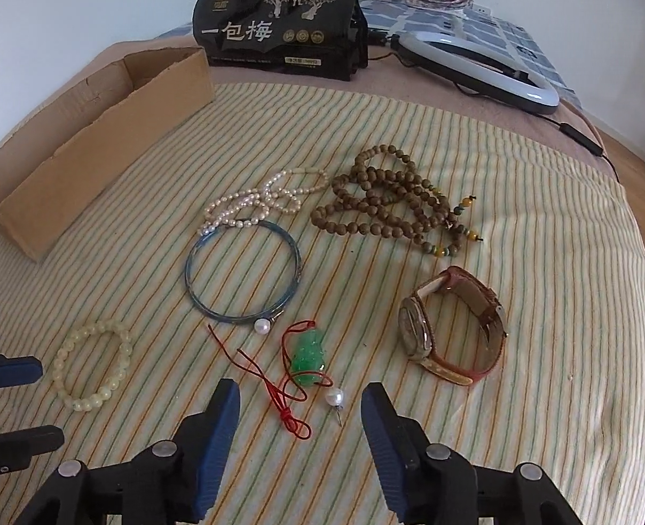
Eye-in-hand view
Q: Which lies at the greater depth: the surface at (480, 341) or the surface at (206, 92)?
A: Farther: the surface at (206, 92)
Q: Which lies at the greater depth: the surface at (237, 371) or the surface at (237, 102)?
A: Farther: the surface at (237, 102)
Q: Which lies at the greater depth: the surface at (49, 375) or the surface at (84, 242)?
A: Farther: the surface at (84, 242)
Q: How far back from the lens is the surface at (155, 438)?
A: 13.2 centimeters from the camera.
Q: Give me the direct distance from the surface at (237, 371) to the surface at (49, 375).
A: 13.1 centimeters
